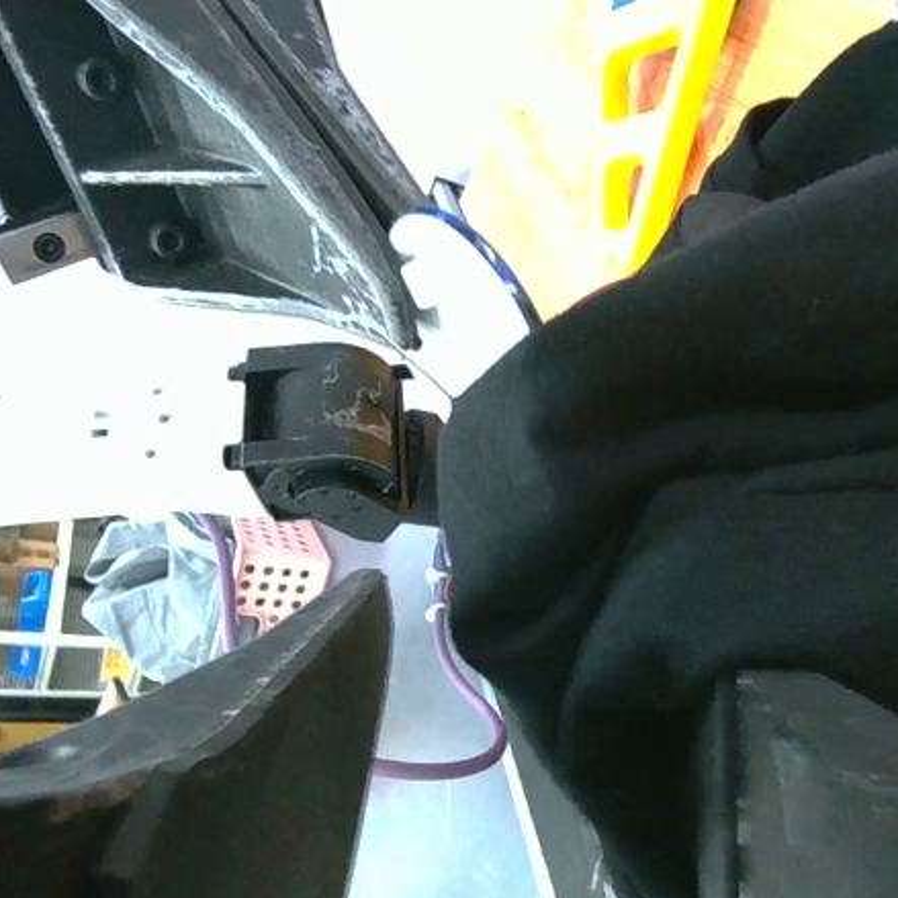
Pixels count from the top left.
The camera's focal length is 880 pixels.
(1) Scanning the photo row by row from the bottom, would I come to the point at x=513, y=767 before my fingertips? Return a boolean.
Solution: true
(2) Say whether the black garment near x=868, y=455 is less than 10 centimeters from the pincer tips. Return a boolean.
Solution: true
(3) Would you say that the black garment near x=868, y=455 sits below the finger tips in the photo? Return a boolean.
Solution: false
